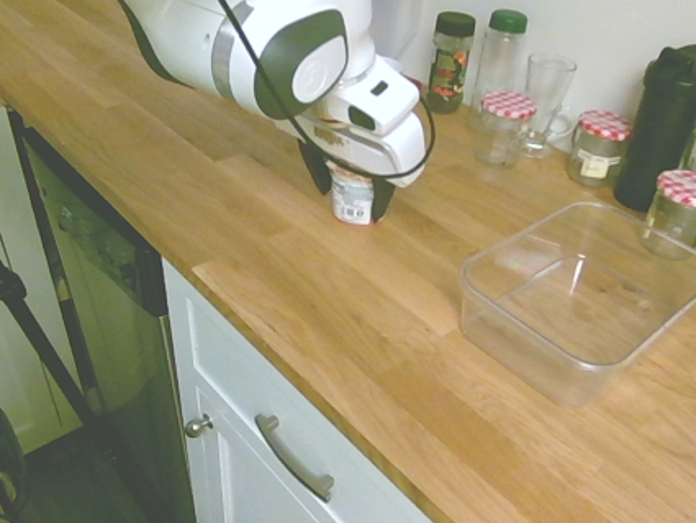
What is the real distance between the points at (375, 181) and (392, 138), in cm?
9.5
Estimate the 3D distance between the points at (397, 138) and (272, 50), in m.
0.175
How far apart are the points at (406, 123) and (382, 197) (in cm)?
11.8
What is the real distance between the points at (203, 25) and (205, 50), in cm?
2.0
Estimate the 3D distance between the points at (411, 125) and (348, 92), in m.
0.074
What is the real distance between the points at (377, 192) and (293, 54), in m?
0.253
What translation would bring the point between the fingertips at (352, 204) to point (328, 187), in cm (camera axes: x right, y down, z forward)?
-3.2, -2.2, 0.9
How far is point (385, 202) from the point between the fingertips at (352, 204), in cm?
6.5
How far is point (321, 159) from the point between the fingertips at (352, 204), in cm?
7.0
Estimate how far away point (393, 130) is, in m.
0.641
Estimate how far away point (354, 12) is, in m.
0.569
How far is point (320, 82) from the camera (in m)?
0.549
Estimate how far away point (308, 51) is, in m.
0.516
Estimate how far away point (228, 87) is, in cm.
53.7
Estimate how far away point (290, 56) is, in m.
0.510
